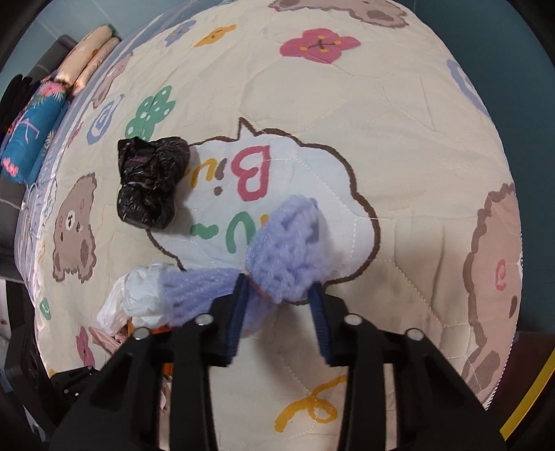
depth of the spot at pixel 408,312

About 10.5 centimeters.

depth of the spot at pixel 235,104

About 17.6 centimeters.

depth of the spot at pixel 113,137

About 23.5 centimeters.

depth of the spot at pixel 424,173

About 11.8 centimeters.

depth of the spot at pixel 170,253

About 16.2 centimeters.

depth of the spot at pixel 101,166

About 23.0 centimeters.

